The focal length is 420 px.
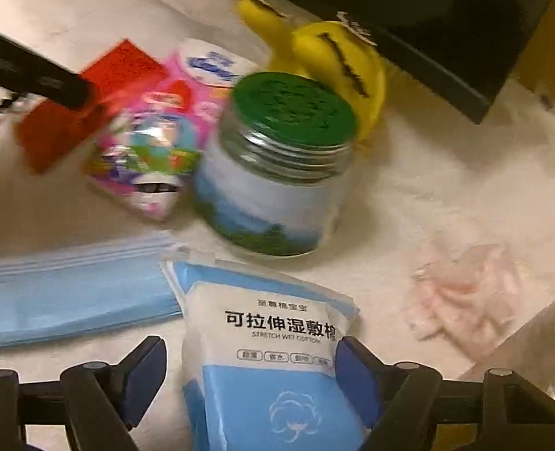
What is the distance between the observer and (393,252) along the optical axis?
0.850 ft

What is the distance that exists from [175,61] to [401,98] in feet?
0.567

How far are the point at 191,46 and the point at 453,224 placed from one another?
21.2 centimetres

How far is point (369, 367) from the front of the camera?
10.5 centimetres

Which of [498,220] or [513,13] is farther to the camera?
[498,220]

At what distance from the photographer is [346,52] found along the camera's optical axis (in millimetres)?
234

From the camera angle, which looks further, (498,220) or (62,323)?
(498,220)

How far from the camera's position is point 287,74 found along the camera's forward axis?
0.220 metres

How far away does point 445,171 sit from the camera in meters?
0.297

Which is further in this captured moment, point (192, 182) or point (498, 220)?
point (498, 220)

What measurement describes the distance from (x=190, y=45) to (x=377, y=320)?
196 millimetres

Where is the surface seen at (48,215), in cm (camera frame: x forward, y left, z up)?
(21.3, 12.5, 0.7)

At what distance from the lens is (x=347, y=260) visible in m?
0.245

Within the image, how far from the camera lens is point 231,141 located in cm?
19.5

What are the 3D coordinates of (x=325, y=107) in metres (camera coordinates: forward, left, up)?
(0.207, -0.024, 0.058)

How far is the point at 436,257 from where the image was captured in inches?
10.28

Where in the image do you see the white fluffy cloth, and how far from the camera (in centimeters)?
[442,179], 29.7 centimeters

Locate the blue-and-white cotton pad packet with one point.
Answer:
(271, 345)

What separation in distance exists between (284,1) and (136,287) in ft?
0.965
